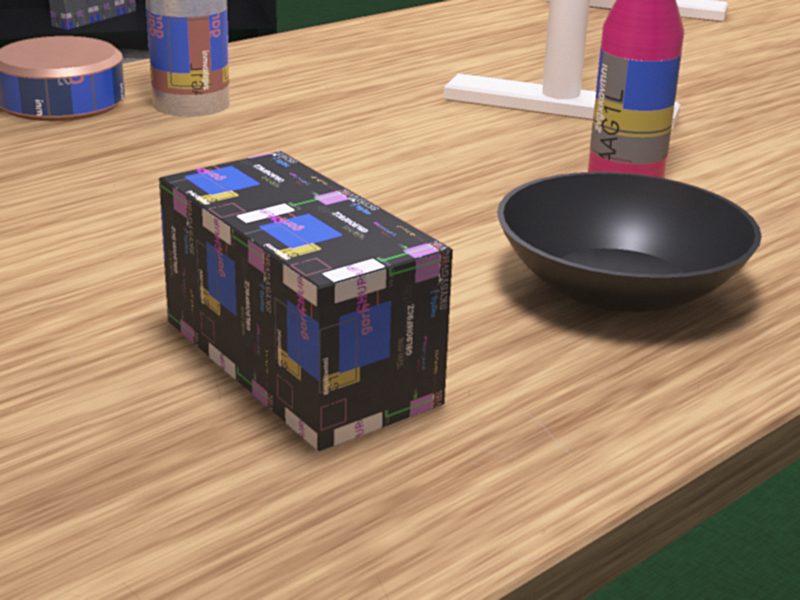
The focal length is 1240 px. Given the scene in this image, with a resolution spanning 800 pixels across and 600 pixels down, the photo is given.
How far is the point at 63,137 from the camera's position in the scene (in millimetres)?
783

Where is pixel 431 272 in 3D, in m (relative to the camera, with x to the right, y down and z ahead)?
(0.012, -0.011, 0.480)

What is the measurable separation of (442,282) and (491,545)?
10.7cm

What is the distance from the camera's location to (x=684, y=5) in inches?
43.00

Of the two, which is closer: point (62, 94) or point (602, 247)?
point (602, 247)

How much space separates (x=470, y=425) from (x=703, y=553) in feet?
4.647

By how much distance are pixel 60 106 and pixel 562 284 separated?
391mm

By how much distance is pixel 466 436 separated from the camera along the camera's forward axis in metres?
0.495

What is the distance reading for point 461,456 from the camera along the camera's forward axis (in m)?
0.482

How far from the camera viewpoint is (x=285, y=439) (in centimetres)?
48.9

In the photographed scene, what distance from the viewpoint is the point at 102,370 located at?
532mm

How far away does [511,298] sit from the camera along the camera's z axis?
1.979 ft

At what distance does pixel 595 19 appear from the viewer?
1084 mm

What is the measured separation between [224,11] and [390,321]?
40.6cm

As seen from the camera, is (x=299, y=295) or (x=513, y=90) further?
(x=513, y=90)

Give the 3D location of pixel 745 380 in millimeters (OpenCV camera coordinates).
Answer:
(151, 35, 540)

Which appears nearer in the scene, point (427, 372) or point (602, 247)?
point (427, 372)
